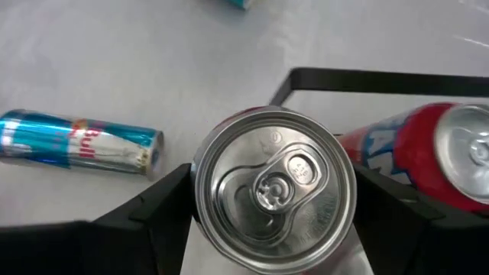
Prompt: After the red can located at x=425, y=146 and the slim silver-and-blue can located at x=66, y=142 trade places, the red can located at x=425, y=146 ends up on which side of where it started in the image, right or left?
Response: left

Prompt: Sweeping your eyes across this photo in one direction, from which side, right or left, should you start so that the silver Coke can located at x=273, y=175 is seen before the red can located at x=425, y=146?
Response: left

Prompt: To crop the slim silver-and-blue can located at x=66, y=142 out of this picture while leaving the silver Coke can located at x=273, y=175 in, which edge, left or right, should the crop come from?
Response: left

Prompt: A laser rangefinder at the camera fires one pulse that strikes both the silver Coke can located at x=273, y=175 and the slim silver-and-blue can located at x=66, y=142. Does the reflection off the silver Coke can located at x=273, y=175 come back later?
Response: no

